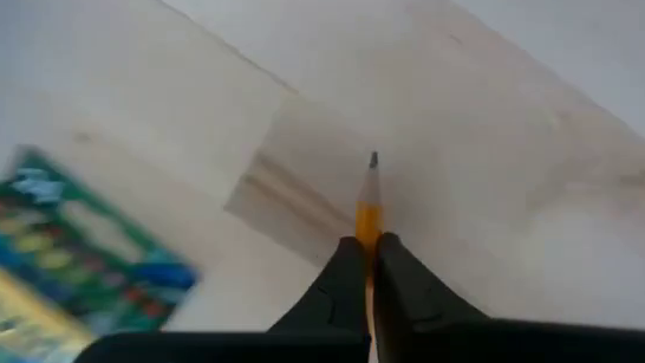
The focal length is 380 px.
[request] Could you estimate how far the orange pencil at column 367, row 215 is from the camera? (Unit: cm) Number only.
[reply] 11.3
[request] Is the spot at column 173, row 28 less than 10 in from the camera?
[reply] Yes
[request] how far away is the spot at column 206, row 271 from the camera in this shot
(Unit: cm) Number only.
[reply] 12.9
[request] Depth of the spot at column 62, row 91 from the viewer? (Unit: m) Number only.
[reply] 0.118
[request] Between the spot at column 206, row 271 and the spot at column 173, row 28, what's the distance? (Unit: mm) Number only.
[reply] 77
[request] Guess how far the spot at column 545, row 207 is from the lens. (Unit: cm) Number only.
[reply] 11.4
